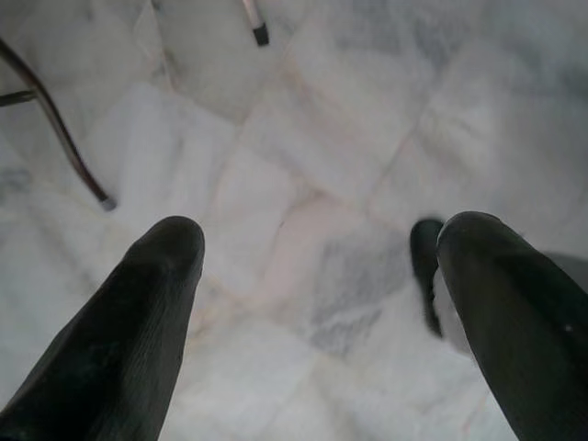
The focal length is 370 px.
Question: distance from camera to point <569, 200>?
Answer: 0.556 m

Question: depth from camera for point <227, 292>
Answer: 0.663 m

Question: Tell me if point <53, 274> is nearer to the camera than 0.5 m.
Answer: no

